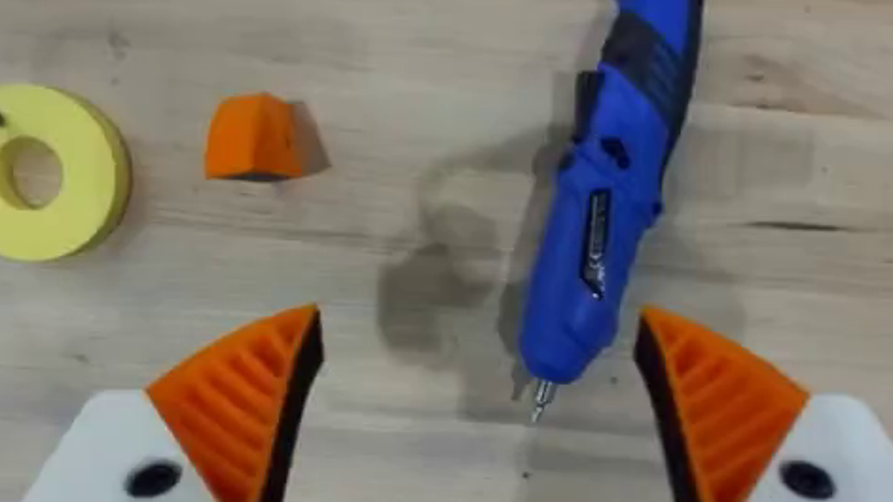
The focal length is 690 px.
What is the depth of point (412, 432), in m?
0.380
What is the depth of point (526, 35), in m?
0.353
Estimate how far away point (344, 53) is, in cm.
35.5
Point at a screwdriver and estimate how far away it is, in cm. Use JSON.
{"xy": [632, 95], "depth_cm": 32.0}
